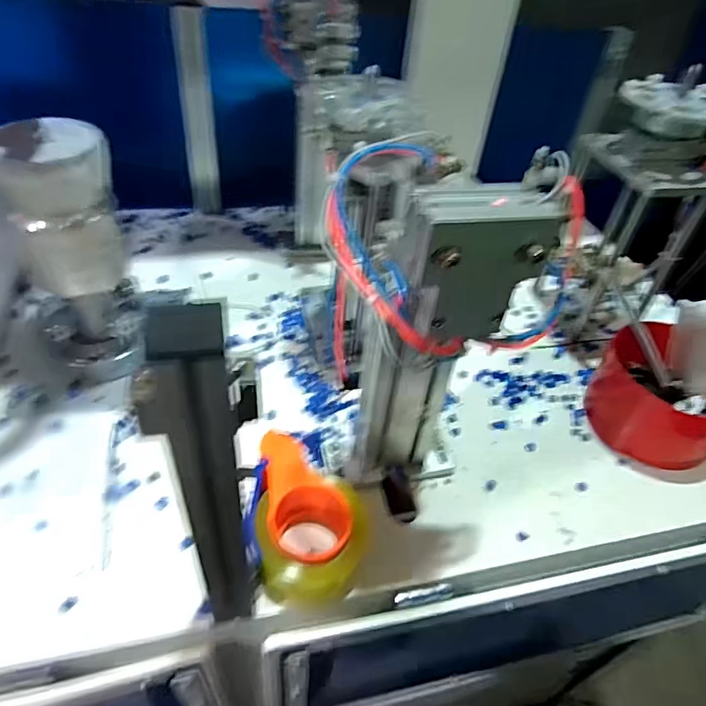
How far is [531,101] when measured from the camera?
2.833 feet

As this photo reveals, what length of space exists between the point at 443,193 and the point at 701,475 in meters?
0.559

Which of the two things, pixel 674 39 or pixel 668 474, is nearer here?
pixel 668 474

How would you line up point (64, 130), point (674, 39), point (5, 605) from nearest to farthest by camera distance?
point (5, 605) → point (64, 130) → point (674, 39)

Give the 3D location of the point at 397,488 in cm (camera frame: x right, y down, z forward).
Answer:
(5.2, 15.7, 60.1)

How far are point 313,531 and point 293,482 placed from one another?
0.232 ft

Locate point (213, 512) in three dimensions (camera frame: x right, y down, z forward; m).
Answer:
(-0.095, 0.110, 0.361)

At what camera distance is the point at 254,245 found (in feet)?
3.053

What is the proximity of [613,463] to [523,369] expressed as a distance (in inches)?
6.97

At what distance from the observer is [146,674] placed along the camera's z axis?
0.482 meters

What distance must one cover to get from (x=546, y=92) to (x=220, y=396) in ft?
2.656

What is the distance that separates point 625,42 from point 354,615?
1.037 metres

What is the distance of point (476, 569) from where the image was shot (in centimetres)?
54.1

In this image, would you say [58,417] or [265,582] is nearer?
[265,582]

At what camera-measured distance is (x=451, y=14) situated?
82.4 cm

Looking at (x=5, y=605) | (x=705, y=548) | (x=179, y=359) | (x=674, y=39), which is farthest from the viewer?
(x=674, y=39)

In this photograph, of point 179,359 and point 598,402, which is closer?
point 179,359

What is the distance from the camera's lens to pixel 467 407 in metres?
0.699

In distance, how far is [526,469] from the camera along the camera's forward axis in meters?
0.637

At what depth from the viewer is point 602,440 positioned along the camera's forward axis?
676mm

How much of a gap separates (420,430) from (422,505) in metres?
0.090

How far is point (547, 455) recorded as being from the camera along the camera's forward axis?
0.651m

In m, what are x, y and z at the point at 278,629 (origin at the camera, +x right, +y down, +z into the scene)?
(-0.071, 0.264, 0.499)
